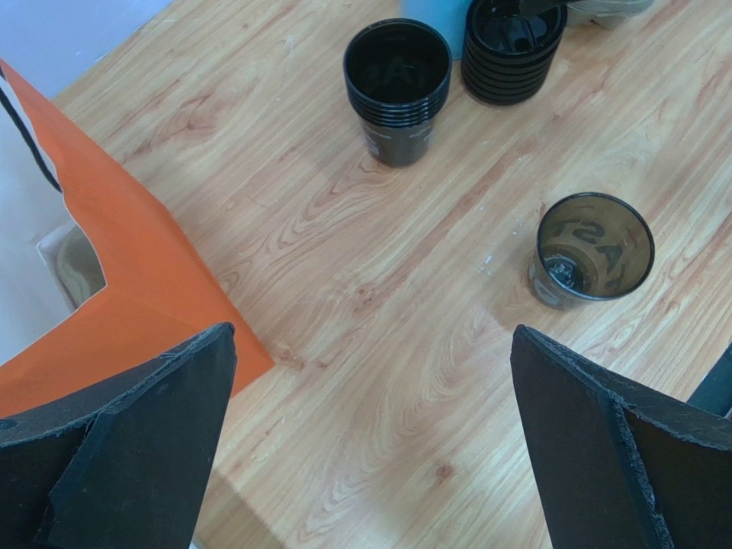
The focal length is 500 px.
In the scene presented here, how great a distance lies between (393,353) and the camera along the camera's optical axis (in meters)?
0.456

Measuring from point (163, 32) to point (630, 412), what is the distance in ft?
2.164

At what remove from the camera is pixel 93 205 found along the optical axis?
24.5 centimetres

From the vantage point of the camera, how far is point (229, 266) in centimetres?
49.4

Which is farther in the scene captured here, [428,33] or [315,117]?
[315,117]

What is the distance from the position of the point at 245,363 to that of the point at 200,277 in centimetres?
8.1

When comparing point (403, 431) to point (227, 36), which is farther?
point (227, 36)

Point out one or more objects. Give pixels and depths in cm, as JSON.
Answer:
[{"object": "orange bag", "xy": [143, 332], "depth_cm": 24.3}]

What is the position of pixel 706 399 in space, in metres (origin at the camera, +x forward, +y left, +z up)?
(0.432, -0.305, -0.112)

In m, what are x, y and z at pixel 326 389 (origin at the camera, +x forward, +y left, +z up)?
(0.450, 0.036, -0.104)

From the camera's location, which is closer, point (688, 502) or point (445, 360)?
point (688, 502)

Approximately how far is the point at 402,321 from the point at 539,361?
0.342 metres

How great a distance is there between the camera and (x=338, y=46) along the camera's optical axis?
1.859 feet

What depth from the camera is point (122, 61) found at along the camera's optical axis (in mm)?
581

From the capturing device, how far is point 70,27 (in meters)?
0.539

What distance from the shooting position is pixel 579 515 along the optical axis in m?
0.098

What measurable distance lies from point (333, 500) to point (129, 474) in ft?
1.216

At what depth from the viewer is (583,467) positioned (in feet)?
0.315
